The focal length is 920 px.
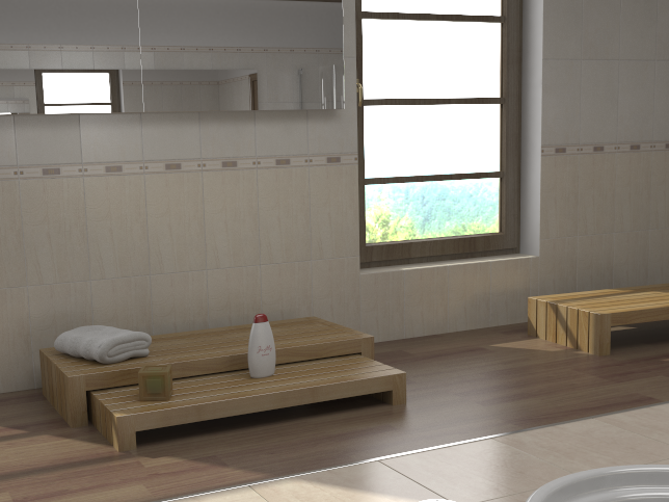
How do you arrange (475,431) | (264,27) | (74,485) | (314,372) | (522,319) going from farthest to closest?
(522,319) → (264,27) → (314,372) → (475,431) → (74,485)

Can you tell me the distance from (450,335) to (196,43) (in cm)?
221

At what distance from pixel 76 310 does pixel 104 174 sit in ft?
2.22

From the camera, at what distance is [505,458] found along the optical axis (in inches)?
129

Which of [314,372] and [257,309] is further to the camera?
[257,309]

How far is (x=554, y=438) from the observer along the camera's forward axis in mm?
3501

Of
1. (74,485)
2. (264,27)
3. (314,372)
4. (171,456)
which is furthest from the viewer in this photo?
(264,27)

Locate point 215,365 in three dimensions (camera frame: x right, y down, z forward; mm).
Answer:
(-520, 500, 3986)

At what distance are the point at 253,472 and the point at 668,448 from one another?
1494mm

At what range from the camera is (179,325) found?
467 cm

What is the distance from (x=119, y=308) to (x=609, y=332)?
8.19 ft

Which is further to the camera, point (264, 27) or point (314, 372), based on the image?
point (264, 27)

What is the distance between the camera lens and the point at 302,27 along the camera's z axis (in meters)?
4.77

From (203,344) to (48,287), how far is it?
31.8 inches

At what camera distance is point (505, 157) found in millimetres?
5762

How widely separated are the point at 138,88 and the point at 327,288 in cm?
149

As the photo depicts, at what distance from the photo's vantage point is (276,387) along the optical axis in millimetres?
3769

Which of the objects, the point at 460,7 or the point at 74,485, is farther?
the point at 460,7

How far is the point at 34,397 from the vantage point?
419 cm

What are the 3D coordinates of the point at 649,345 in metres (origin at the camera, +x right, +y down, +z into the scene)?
(1.68, 0.51, 5.04)

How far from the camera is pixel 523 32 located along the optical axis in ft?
18.9

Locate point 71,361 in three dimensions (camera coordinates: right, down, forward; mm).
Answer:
(-1154, 482, 3955)

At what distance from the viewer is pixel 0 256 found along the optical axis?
422cm
